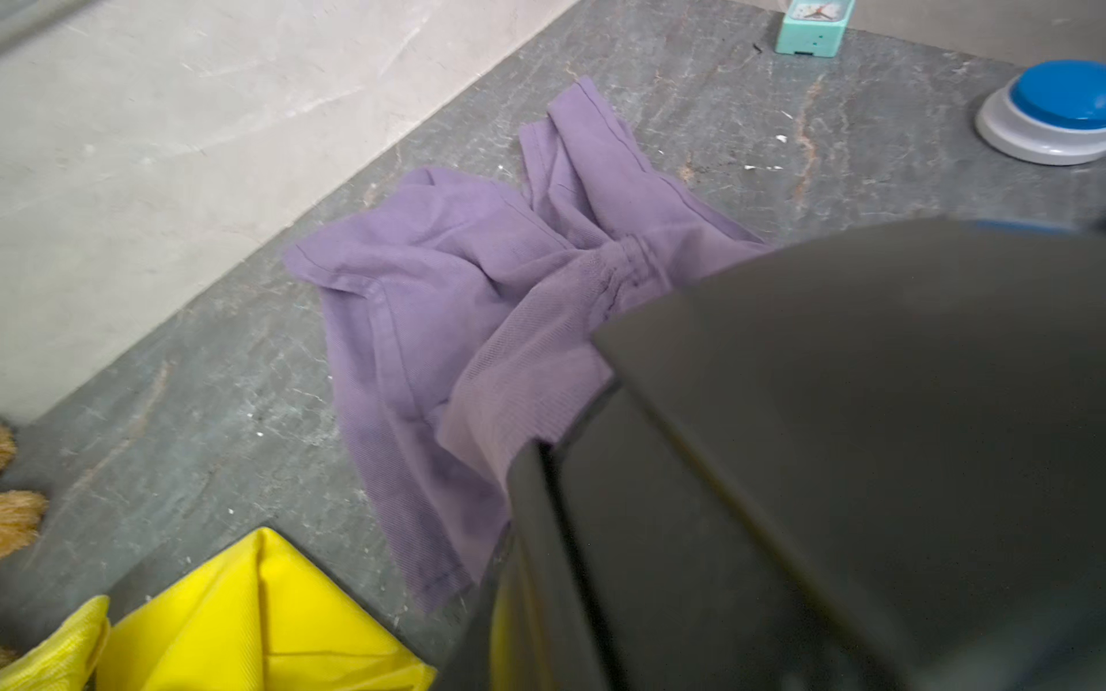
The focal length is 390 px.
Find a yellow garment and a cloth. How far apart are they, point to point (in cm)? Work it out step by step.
Yellow garment: pixel (255, 625), depth ~ 25.8 cm
Cloth: pixel (470, 281), depth ~ 32.1 cm
Gap in the image plane ~ 25.8 cm
Depth gap = 32.1 - 25.8 = 6.3 cm
Total distance = sqrt(gap in the image plane**2 + depth gap**2) = sqrt(25.8**2 + 6.3**2) = 26.6 cm
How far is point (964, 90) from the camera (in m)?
0.360
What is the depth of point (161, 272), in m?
0.420
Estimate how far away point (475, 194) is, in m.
0.395
